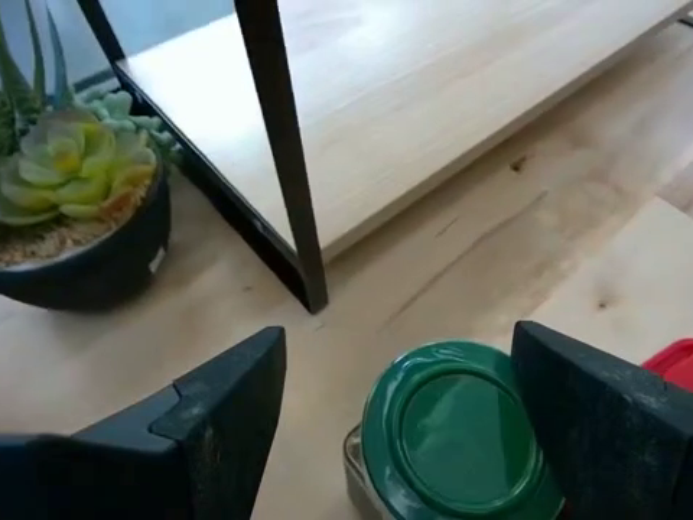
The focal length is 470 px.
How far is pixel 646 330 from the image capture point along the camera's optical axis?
0.22 metres

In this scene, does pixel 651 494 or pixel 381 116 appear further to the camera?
pixel 381 116

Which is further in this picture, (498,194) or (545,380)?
(498,194)

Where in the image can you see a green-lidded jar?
[454, 432]

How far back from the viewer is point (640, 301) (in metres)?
0.23

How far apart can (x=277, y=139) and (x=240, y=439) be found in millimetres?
90

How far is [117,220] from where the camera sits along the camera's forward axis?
0.20m

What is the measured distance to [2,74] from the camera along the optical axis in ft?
0.64

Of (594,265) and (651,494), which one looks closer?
(651,494)

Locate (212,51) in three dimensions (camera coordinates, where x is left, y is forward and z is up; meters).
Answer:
(0.082, 0.287, 0.128)

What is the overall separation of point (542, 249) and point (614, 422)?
197mm

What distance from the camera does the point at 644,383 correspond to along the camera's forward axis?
0.235 feet

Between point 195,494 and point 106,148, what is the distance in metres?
0.18

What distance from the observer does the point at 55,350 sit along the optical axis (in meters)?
0.23

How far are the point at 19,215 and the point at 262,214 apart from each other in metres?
0.09

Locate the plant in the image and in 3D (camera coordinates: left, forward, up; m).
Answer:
(45, 188), at (0.118, 0.183, 0.028)

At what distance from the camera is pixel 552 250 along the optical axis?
0.826 feet

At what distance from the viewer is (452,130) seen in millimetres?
241

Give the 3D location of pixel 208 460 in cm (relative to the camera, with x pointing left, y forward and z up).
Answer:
(1.9, 6.4, -2.8)
